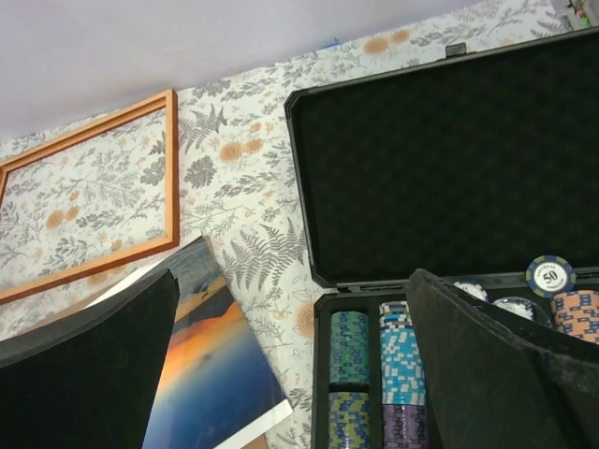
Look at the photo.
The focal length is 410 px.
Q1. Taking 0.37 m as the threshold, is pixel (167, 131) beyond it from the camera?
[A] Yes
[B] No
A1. [A] Yes

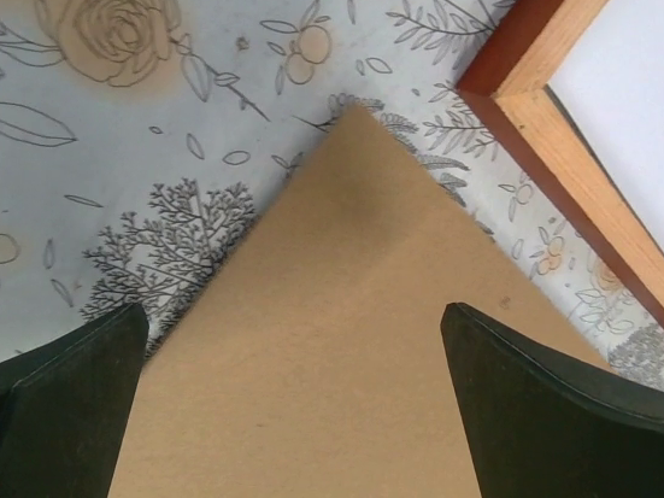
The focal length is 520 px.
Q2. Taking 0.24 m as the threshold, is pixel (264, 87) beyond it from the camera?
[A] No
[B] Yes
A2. [A] No

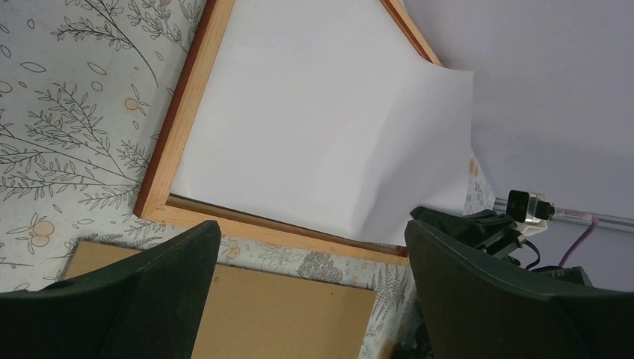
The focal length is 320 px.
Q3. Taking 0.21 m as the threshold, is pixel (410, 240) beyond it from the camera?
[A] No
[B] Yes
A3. [A] No

